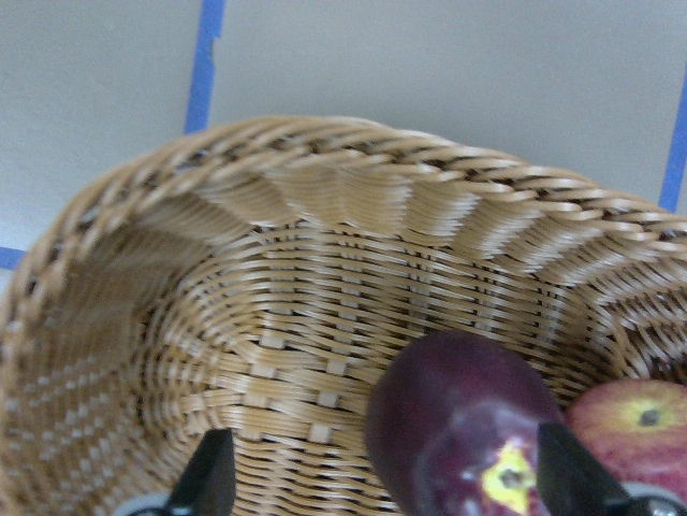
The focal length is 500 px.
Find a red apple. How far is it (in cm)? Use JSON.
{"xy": [458, 405], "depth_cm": 17.2}
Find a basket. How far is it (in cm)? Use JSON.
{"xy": [237, 280], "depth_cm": 22.4}
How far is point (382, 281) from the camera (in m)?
0.231
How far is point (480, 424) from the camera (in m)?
0.168
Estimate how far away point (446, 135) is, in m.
0.240
